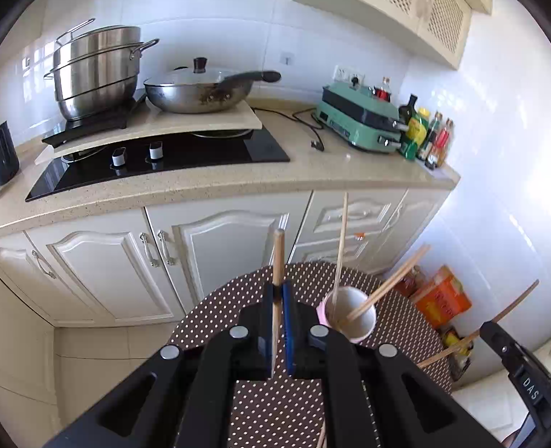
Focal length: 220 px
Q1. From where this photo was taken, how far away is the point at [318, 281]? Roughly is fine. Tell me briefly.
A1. Its depth is about 42 cm.

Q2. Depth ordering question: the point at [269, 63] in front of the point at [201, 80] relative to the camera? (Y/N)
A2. N

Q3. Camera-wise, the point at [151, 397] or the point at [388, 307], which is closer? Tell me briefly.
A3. Looks like the point at [151, 397].

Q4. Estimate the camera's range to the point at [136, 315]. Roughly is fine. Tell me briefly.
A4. Roughly 75 cm.

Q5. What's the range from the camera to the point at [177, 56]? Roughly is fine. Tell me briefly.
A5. Roughly 61 cm.

